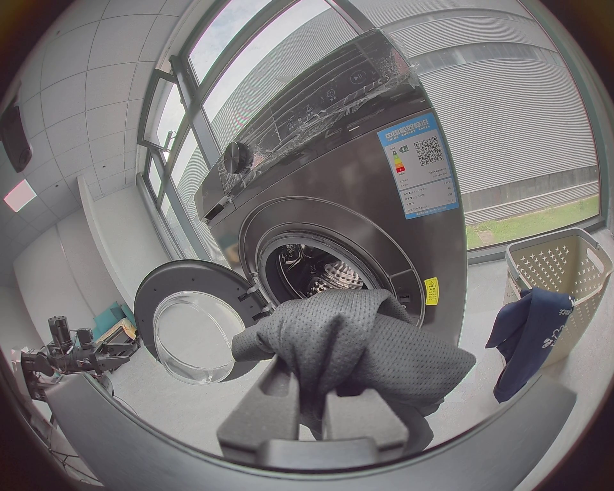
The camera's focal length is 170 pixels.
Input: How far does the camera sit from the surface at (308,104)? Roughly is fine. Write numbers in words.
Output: one hundred seventy-three millimetres
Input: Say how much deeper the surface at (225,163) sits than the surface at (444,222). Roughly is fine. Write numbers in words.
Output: one hundred seventeen millimetres
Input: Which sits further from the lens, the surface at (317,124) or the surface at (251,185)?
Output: the surface at (251,185)
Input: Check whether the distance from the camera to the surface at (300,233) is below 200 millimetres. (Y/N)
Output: N
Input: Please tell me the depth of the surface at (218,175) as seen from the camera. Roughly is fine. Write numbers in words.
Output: three hundred thirty millimetres
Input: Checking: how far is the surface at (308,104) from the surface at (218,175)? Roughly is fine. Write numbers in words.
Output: two hundred fifty-six millimetres
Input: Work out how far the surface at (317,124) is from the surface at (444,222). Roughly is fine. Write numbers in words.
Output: one hundred ninety-six millimetres
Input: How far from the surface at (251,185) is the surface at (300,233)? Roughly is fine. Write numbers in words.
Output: one hundred twenty-nine millimetres
